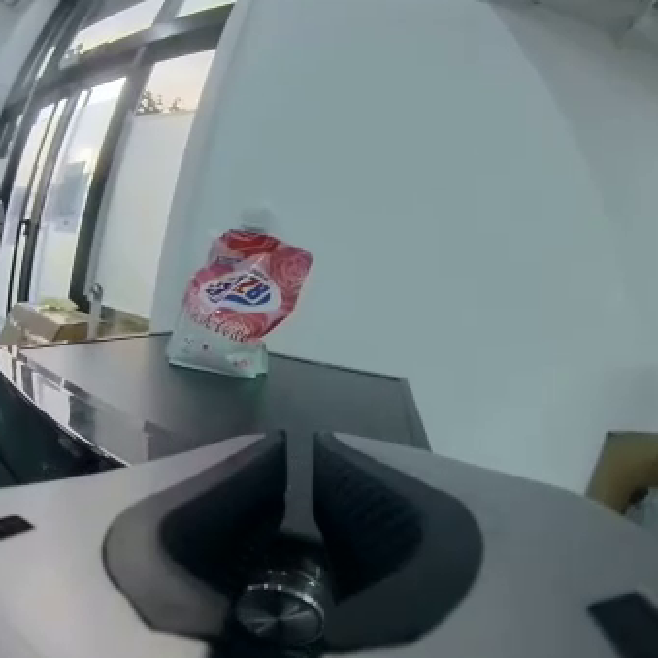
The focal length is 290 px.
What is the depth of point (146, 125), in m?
1.707
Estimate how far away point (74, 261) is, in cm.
177.1
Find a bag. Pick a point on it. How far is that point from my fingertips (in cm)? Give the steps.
Where the fingertips would meet: at (279, 427), depth ≈ 10.7 cm
Bag: at (247, 288), depth ≈ 50.9 cm
Ahead = object depth - fingertip depth = 50.9 - 10.7 = 40.2 cm
Right of the fingertips ≈ -8.1 cm
Down from the fingertips ≈ -5.5 cm
Total distance = √(ahead² + right² + down²) = √(40.2² + (-8.1)² + (-5.5)²) = 41.4 cm
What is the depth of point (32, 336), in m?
1.199
